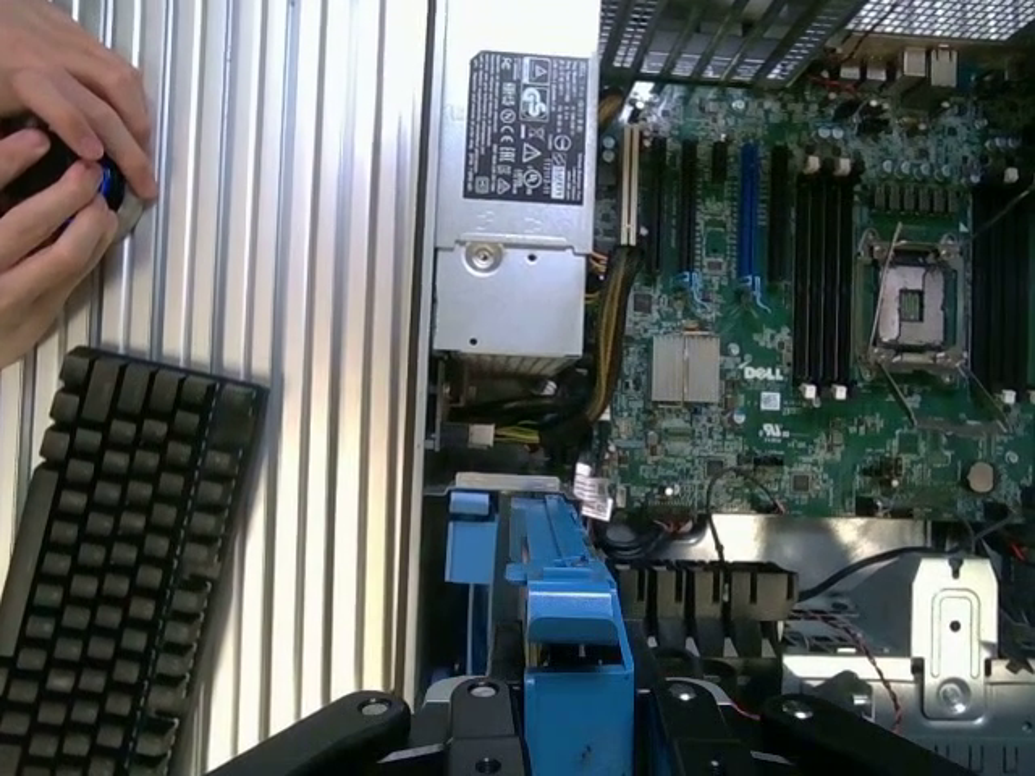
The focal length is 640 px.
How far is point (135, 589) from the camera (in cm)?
37.7
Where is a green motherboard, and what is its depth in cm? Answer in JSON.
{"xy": [832, 338], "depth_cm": 41.4}
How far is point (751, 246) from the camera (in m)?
0.410
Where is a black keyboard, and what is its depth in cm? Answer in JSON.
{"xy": [135, 500], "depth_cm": 37.9}
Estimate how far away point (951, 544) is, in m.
0.430
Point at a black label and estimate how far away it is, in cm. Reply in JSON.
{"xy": [526, 104], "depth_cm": 26.6}
